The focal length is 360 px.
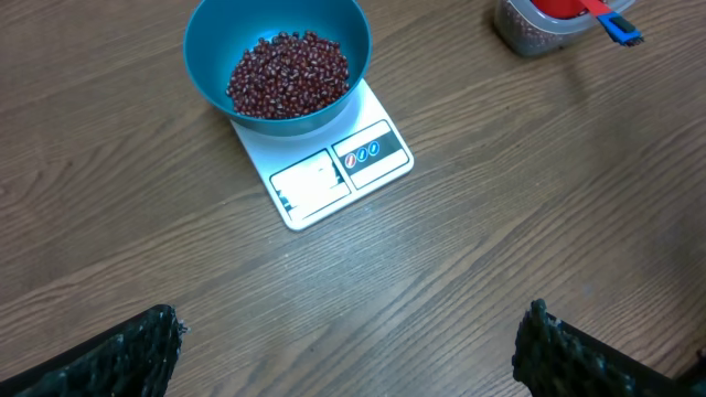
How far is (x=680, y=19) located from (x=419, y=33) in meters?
0.360

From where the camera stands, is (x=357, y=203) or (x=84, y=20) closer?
(x=357, y=203)

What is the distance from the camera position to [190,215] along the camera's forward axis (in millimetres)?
372

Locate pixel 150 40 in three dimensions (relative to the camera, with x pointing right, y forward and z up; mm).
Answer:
(-250, 436, 195)

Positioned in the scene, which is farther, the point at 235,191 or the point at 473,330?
the point at 235,191

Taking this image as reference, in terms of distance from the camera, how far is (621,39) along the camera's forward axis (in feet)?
1.150

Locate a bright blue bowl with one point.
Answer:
(276, 55)

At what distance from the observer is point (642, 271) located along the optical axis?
0.375 m

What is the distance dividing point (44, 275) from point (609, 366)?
1.485ft

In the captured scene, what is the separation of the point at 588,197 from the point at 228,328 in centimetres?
40.6

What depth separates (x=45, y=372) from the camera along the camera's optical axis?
0.197 ft

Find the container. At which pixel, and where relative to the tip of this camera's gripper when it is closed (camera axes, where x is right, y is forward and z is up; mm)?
(552, 22), offset (212, 283, 222)

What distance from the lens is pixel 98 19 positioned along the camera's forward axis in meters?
0.442

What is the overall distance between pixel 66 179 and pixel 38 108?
0.325ft

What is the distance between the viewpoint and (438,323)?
0.351m

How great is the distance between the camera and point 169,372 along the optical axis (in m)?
0.093

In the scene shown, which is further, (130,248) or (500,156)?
(500,156)

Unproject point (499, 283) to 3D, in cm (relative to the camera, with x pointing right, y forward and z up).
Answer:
(14.8, 36.5, -8.6)

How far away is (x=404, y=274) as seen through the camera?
36.4 cm

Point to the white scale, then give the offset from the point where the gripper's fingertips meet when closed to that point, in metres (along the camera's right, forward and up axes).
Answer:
(330, 175), offset (-0.024, 0.277, 0.058)
